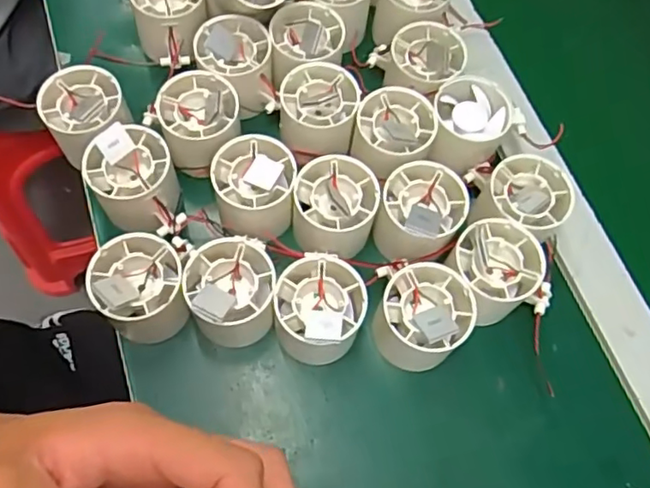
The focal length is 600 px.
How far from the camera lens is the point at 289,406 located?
14.61 inches

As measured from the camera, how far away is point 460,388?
1.249ft

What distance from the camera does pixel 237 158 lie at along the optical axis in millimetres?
387

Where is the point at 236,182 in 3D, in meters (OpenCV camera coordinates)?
(-0.057, -0.040, 0.384)

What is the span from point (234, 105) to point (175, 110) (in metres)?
0.04

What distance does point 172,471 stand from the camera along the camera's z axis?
0.21 metres

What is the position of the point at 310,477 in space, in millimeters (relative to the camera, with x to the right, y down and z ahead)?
(-9, 138, 355)

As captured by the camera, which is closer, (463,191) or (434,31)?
(463,191)

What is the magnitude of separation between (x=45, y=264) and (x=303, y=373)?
81.6cm

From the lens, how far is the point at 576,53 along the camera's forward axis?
0.63m

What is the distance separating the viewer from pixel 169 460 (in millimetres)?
212

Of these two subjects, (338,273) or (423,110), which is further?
(423,110)

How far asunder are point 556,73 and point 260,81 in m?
0.38

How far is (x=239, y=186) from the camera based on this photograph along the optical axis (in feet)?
1.26

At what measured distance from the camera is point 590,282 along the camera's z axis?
1.347ft

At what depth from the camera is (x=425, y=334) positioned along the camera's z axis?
343 mm

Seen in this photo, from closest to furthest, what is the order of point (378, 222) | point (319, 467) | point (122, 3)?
1. point (319, 467)
2. point (378, 222)
3. point (122, 3)

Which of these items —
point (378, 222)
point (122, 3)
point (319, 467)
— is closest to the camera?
point (319, 467)

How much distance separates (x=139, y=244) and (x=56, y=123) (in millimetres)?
106

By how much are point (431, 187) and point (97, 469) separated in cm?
26.2

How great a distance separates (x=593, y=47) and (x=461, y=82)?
0.967 feet

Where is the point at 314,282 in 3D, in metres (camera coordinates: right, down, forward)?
(-0.006, 0.023, 0.361)

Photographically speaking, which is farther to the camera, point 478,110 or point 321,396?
point 478,110
